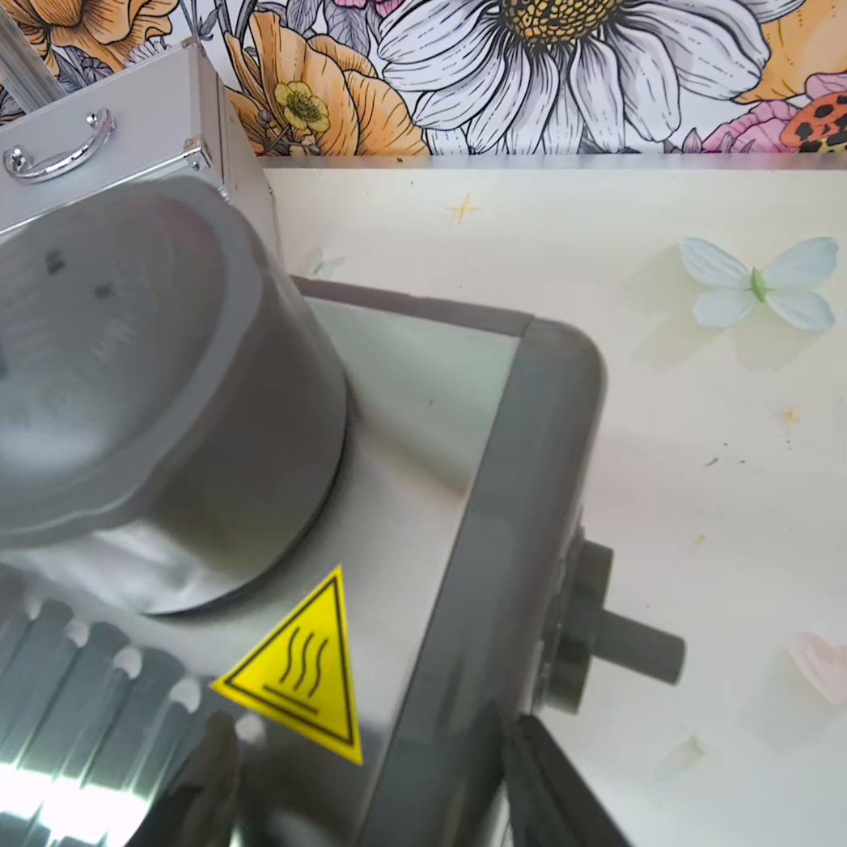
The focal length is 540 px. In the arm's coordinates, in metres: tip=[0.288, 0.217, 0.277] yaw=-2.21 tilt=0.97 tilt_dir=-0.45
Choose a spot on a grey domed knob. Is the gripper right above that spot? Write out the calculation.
Grey domed knob: at (115, 377)
Going straight down, the gripper lands at: (379, 740)
Offset right in the image ≈ -0.030 m
Offset up in the image ≈ 0.047 m
Image right, in the arm's axes = (cos(yaw), sin(yaw)) = (cos(-2.21), sin(-2.21)) = (-0.597, -0.803)
Image up, in the arm's axes = (-sin(yaw), cos(yaw)) = (0.803, -0.597)
Move = offset right × image right + offset up × image up = -0.030 × (-0.597, -0.803) + 0.047 × (0.803, -0.597) = (0.056, -0.004) m
New position = tip + move = (0.288, 0.217) + (0.056, -0.004) = (0.344, 0.213) m
Distance to move = √(0.056² + (-0.004)²) = 0.056 m
Lined up (within 0.02 m)? 0.056 ≥ 0.02, so no
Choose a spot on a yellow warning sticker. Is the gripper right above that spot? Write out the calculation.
Yellow warning sticker: at (307, 669)
Going straight down, the gripper lands at: (379, 740)
Offset right in the image ≈ -0.014 m
Offset up in the image ≈ 0.011 m
Image right, in the arm's axes = (cos(yaw), sin(yaw)) = (cos(-2.21), sin(-2.21)) = (-0.597, -0.803)
Image up, in the arm's axes = (-sin(yaw), cos(yaw)) = (0.803, -0.597)
Move = offset right × image right + offset up × image up = -0.014 × (-0.597, -0.803) + 0.011 × (0.803, -0.597) = (0.017, 0.005) m
New position = tip + move = (0.288, 0.217) + (0.017, 0.005) = (0.305, 0.222) m
Distance to move = √(0.017² + 0.005²) = 0.018 m
Lined up (within 0.02 m)? 0.018 < 0.02, so yes
